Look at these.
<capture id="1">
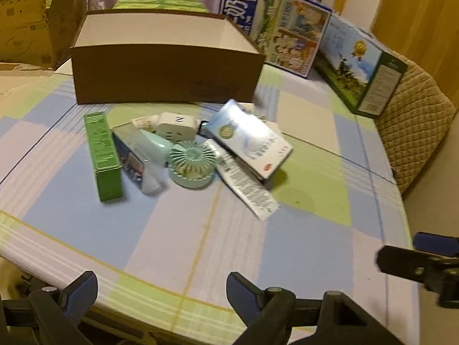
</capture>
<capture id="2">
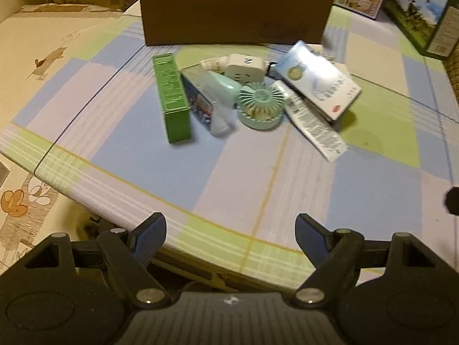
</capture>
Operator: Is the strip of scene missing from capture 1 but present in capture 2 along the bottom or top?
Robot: bottom
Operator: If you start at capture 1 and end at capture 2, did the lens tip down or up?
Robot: down
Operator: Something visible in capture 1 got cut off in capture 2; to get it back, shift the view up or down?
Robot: up
